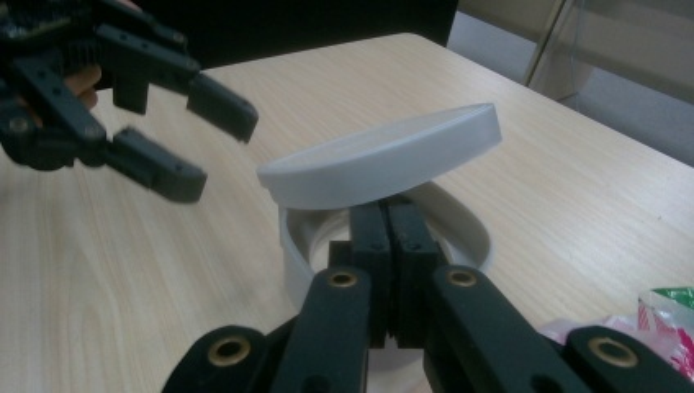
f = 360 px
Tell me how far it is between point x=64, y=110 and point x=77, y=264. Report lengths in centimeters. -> I get 14 centimeters.
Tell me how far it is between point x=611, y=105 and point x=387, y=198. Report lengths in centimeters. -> I get 237 centimeters.
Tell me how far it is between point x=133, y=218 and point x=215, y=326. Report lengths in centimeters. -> I get 12 centimeters.
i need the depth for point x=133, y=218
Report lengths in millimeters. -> Around 269 millimeters.
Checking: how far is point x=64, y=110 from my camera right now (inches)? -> The camera is 6 inches from point x=64, y=110.
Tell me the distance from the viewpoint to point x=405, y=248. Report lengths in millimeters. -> Its depth is about 77 millimeters.
